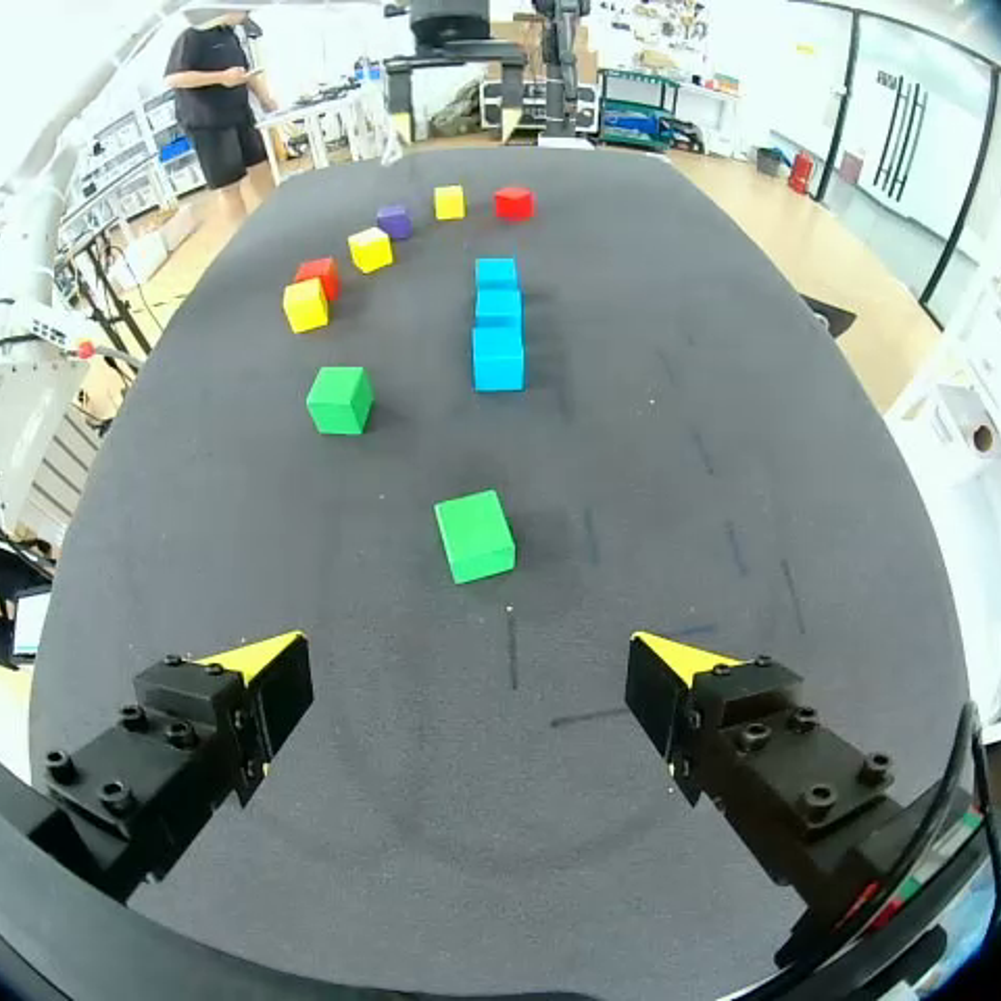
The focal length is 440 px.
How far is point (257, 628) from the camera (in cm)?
20.1
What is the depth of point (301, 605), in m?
0.208
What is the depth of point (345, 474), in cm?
25.1
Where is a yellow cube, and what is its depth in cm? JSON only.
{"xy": [372, 249], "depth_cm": 35.3}
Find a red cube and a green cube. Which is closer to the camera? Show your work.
Red cube: at (320, 270), depth ≈ 32.6 cm
Green cube: at (474, 526), depth ≈ 19.7 cm
Depths: 19.7 < 32.6
Closer: green cube
